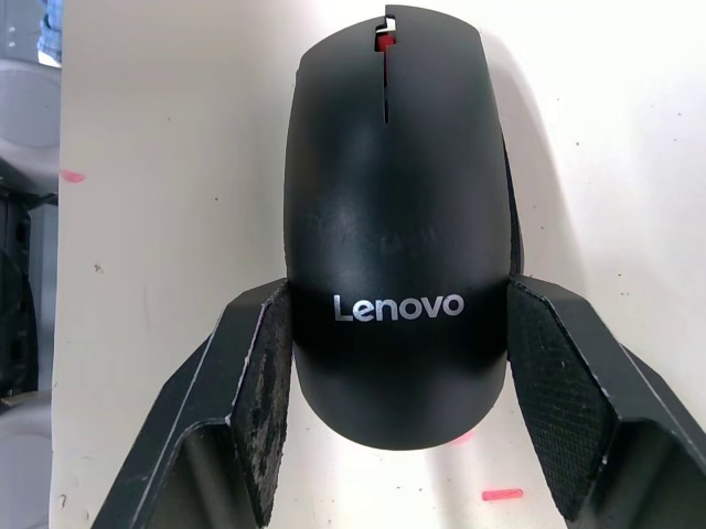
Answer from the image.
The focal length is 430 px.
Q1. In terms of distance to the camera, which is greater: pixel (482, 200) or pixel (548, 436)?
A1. Pixel (482, 200).

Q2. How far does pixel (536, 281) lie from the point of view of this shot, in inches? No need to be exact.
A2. Roughly 4 inches.

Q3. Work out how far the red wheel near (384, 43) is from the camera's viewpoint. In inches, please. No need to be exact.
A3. Roughly 4 inches.

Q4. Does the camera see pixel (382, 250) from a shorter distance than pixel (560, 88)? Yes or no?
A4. Yes.

